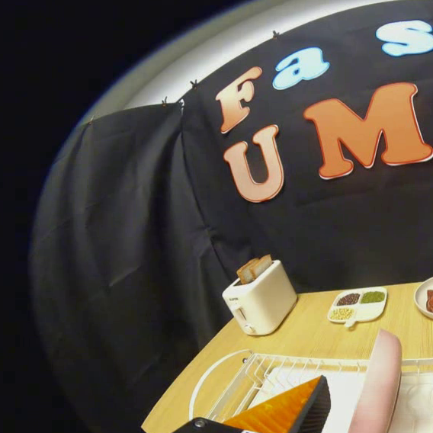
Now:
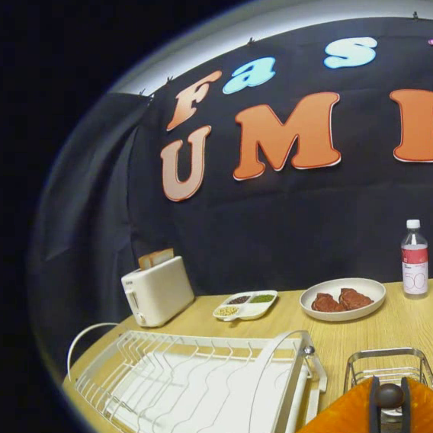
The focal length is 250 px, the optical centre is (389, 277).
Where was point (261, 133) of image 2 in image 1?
[339, 129]
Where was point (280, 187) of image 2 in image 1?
[370, 184]
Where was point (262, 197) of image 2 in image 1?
[352, 195]
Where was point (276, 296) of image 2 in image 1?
[386, 294]
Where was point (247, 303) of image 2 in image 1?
[359, 303]
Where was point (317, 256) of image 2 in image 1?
[419, 250]
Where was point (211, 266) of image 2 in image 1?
[308, 264]
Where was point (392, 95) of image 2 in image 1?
out of view
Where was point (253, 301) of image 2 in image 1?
[364, 301]
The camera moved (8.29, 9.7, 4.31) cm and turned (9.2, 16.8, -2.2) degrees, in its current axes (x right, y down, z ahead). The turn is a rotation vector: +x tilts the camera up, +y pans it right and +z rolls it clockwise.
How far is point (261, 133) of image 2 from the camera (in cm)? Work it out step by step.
In image 1: (339, 129)
Lens distortion: too large to triangulate
Depth: about 57.0 cm
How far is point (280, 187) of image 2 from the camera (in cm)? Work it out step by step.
In image 1: (370, 184)
Lens distortion: too large to triangulate
Depth: about 63.9 cm
